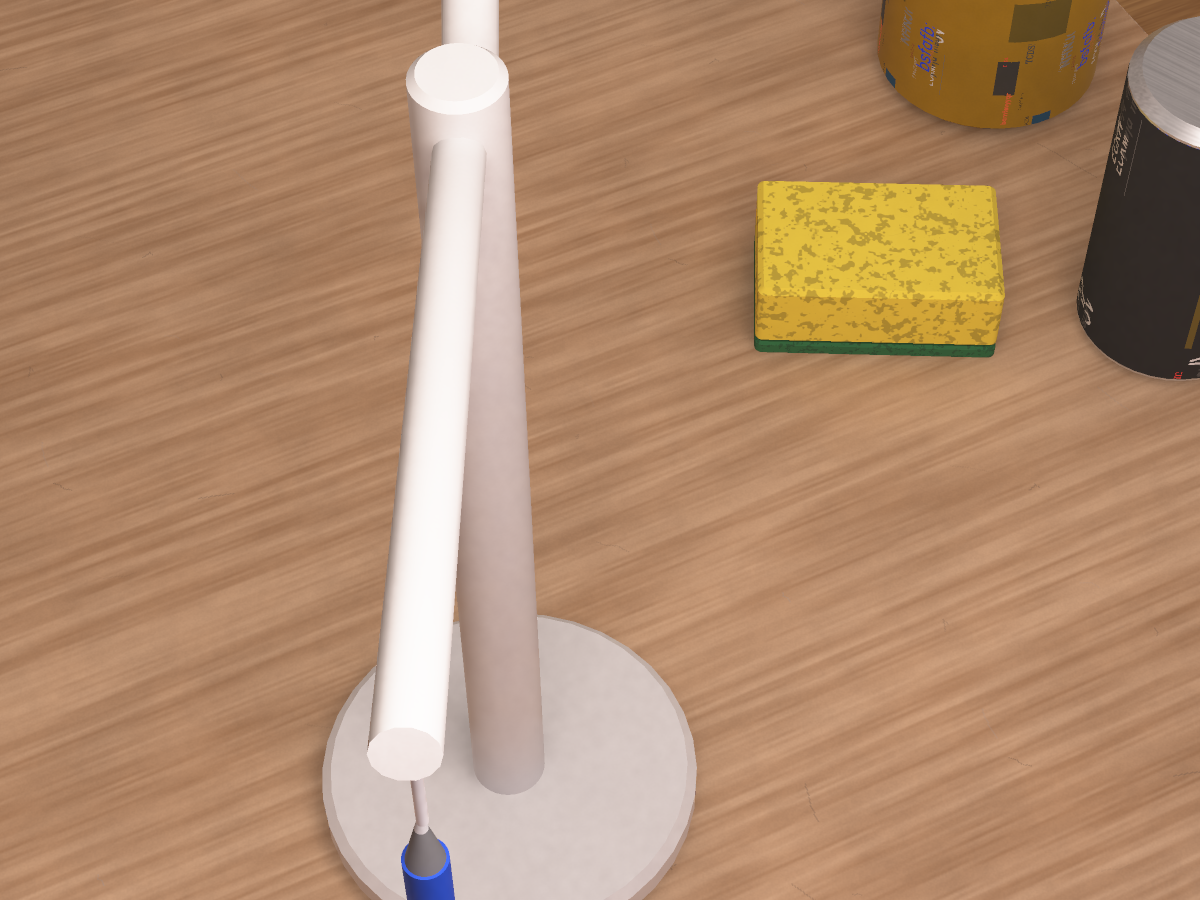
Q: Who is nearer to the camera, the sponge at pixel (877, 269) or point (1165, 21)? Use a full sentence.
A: The nearer to the camera, of the sponge at pixel (877, 269) and point (1165, 21), is the sponge at pixel (877, 269).
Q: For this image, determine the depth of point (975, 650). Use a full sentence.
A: Seen from the camera, point (975, 650) lies at a depth of 0.784 metres.
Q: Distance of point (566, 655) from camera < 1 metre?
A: yes
